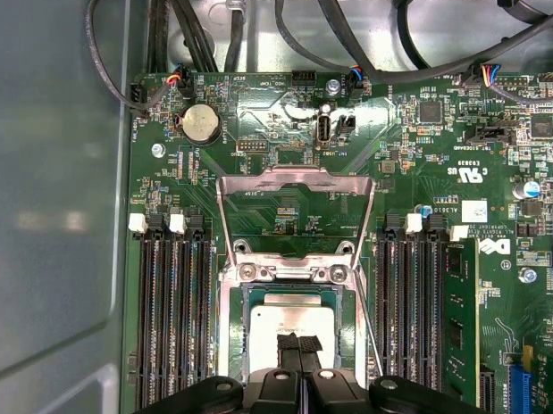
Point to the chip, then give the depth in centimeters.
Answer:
[275,313], 17.6 centimeters

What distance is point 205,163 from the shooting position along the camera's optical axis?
192 millimetres

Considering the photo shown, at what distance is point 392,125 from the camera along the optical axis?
0.620 ft

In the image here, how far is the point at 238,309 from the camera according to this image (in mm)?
183

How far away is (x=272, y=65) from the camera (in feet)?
0.685

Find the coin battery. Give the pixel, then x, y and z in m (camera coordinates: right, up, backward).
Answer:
(202,123), at (-0.039, 0.044, -0.188)

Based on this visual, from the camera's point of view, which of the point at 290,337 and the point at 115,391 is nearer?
the point at 290,337

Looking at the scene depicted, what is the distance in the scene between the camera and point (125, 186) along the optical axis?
7.53 inches

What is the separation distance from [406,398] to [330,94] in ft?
0.488

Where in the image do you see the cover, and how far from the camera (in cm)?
(297, 177), 13.0 cm

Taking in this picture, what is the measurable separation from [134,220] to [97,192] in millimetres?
21

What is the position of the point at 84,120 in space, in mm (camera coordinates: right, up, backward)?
(-85, 38, -155)

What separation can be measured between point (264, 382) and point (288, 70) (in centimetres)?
16.8

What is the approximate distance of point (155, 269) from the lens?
186 millimetres

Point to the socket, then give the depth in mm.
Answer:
(290, 271), 180 mm

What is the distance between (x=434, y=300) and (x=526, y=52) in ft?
0.495

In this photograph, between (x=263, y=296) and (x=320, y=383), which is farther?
(x=263, y=296)

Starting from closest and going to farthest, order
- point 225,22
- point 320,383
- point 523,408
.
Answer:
point 320,383 < point 523,408 < point 225,22

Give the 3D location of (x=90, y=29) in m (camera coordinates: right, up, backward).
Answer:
(-0.082, 0.078, -0.155)

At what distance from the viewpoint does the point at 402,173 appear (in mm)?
187

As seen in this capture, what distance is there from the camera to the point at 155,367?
18.3cm
